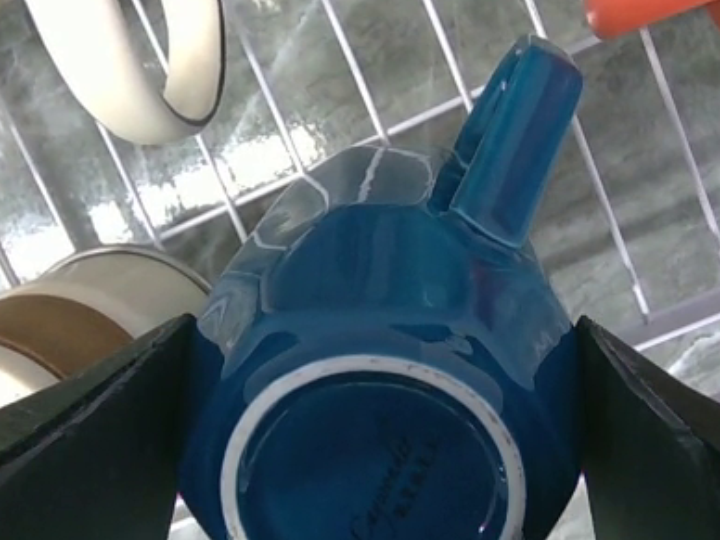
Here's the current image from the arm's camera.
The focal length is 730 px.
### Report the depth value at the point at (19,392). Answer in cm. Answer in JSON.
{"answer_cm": 15.3}

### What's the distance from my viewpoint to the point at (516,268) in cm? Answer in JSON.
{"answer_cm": 13.5}

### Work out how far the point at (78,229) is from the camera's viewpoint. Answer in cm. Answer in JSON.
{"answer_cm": 28.4}

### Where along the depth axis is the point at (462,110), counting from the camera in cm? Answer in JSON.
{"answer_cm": 25.1}

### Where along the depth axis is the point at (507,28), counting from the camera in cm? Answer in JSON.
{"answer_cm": 24.3}

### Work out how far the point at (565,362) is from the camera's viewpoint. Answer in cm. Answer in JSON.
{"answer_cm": 12.7}

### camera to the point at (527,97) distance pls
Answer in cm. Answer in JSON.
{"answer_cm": 14.7}

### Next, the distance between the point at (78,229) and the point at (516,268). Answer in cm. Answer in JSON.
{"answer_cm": 20.2}

